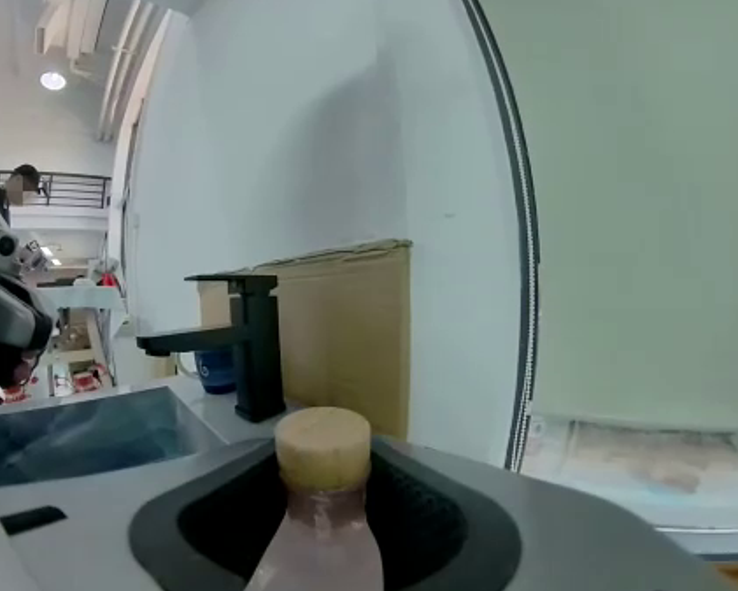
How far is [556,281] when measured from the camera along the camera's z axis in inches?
14.85

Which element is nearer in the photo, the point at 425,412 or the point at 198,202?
the point at 425,412

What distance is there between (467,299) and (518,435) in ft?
1.114

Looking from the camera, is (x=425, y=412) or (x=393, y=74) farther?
(x=393, y=74)

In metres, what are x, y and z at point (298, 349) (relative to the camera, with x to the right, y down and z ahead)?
(-0.100, 0.078, 0.364)

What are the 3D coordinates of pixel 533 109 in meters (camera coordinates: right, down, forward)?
(0.283, -0.314, 0.371)

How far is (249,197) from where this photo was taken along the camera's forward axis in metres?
0.508

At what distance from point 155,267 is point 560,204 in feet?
4.873

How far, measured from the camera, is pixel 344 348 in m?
0.314

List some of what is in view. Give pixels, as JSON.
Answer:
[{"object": "bottle", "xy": [312, 567]}]

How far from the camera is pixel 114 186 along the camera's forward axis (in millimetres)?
4167

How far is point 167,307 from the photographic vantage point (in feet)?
2.928

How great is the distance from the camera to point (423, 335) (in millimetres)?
271

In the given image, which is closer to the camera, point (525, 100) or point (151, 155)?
point (525, 100)

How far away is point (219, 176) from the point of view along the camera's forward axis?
597 millimetres

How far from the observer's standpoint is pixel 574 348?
0.363 metres

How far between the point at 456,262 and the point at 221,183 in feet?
2.031

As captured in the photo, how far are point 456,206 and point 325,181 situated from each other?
217mm
